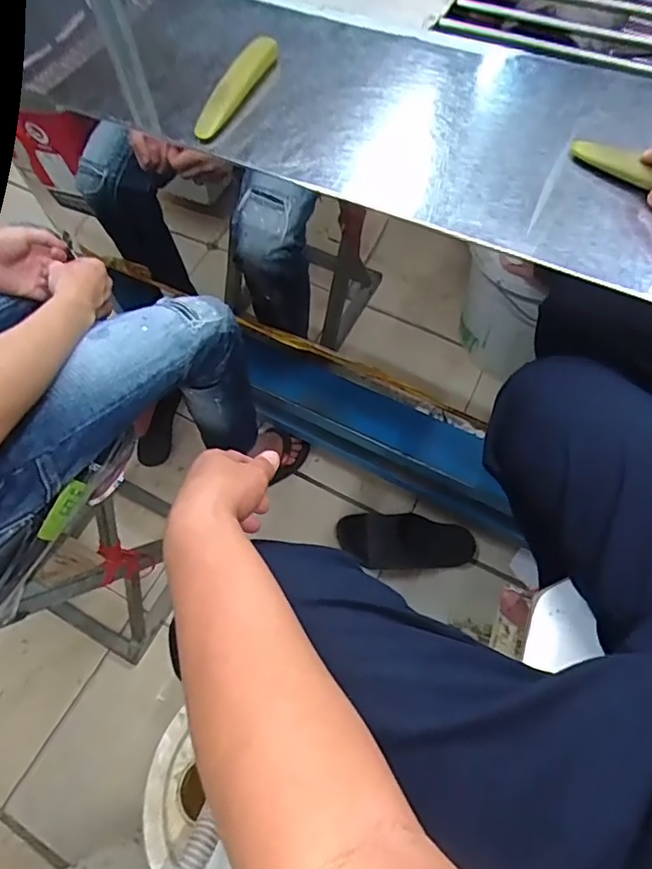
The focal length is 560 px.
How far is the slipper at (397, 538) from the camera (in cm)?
114.1
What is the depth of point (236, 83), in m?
0.623
